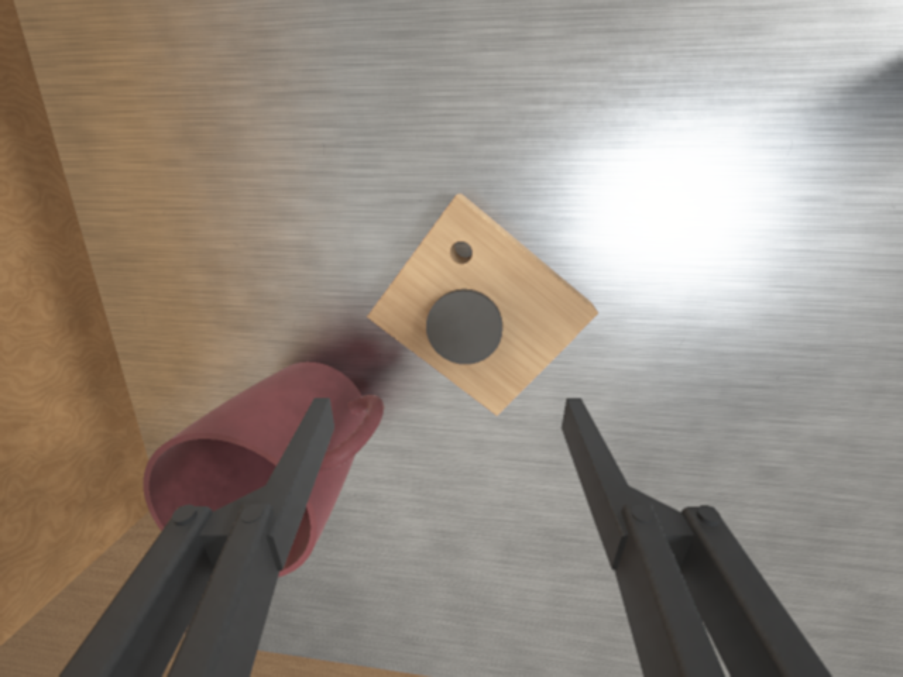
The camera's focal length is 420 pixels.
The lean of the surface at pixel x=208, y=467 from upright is 4°.
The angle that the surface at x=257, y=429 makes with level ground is 89°.
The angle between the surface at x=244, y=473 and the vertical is 5°.
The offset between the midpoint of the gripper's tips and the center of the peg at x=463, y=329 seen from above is 0.5 in.
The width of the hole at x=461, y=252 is 0.5 in.
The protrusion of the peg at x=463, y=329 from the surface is 0.3 in.
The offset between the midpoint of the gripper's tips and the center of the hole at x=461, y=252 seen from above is 1.4 in.
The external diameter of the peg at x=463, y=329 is 1.8 in.
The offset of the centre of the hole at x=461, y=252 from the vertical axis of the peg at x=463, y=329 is 1.8 in.
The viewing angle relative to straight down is 22°.
